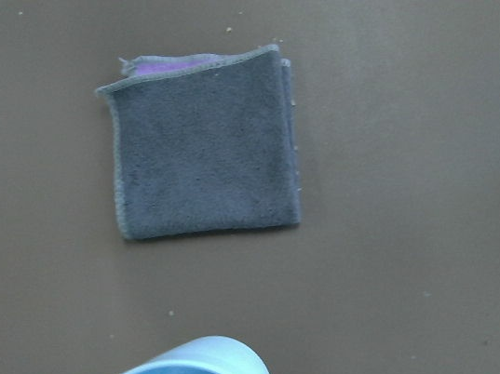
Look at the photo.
In the real world, how wide is the grey cloth at (203, 134)? I need it in metres. Just the number.
0.125
Tell me how far into the scene the grey cloth at (203, 134) sits, measured from the camera. I need it in metres. Just the number.
0.296
